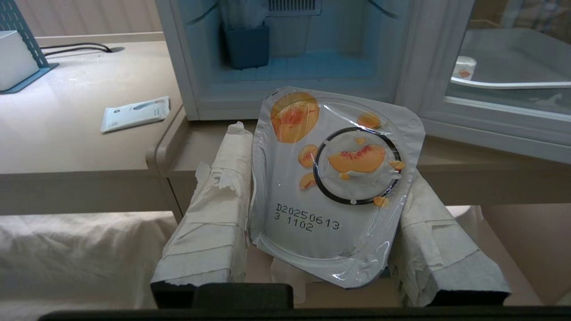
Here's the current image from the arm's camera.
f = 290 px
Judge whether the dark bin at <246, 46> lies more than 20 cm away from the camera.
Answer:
yes
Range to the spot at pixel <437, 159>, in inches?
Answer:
about 17.0 in
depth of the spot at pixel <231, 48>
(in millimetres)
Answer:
about 547 mm
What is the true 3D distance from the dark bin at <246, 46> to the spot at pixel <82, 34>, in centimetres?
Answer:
about 77.4 cm
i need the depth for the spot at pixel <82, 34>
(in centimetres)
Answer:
about 97.6 cm
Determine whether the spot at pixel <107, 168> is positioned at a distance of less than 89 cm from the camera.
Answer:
yes
